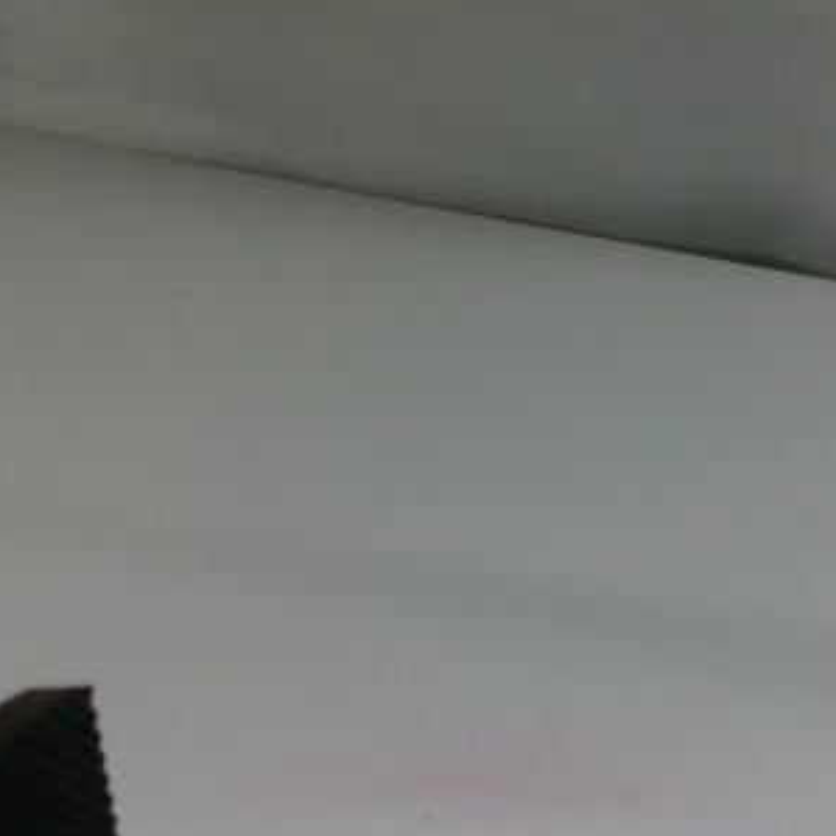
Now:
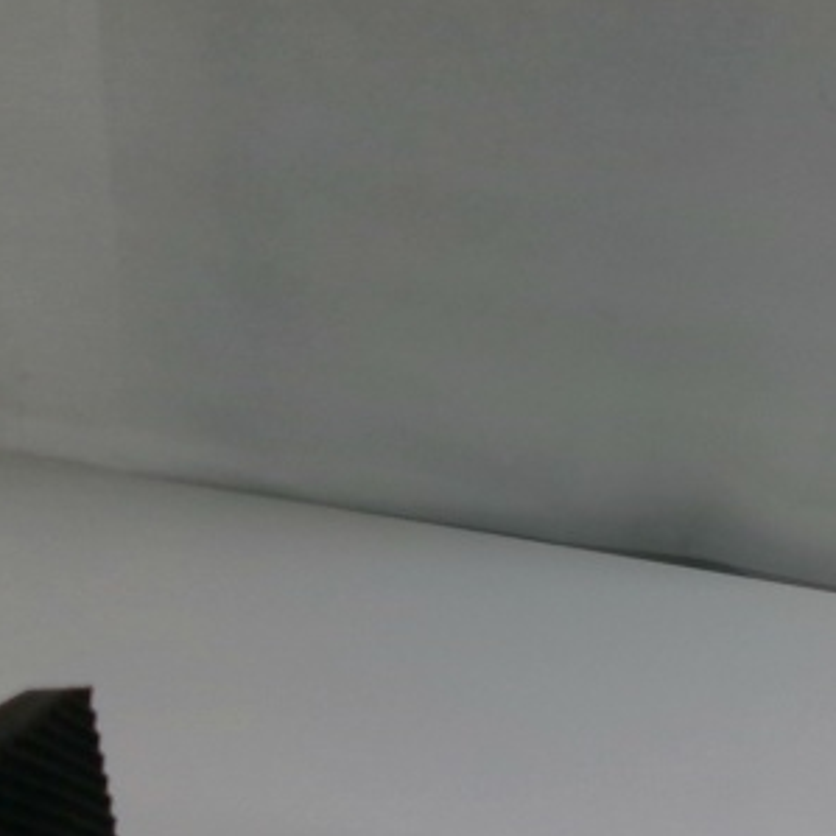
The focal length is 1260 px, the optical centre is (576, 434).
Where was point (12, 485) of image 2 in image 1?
[3, 163]
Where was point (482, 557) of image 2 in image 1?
[525, 252]
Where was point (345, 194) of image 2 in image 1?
out of view
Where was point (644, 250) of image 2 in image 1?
out of view
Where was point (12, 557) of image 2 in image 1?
[6, 244]
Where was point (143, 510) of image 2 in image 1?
[149, 193]
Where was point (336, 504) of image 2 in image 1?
[363, 190]
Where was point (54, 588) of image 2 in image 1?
[54, 278]
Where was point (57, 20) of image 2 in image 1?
out of view
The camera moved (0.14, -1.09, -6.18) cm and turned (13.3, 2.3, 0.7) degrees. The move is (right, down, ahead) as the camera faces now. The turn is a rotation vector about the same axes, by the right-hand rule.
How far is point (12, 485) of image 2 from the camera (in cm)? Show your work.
Match in image 1: (3, 163)
Lens distortion: small
With the camera's turn undone = (3, 163) rotated by (-13.3, -2.3, -0.7) degrees = (-47, 465)
Parallax in x = -47 - 12 = -59 px
Pixels from centre = -47 - 576 = -623 px
Depth = (focal length * move right - pixels from centre * move ahead) / parallax = (1260 * 0.14 - (-623) * (-6.18)) / (-59) = (176.4 - 3850.14) / (-59) = -3673.74 / (-59) = 62.3 cm
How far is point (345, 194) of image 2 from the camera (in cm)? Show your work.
Match in image 1: out of view, so can't triangulate
Depth by eye ~ 55.0 cm
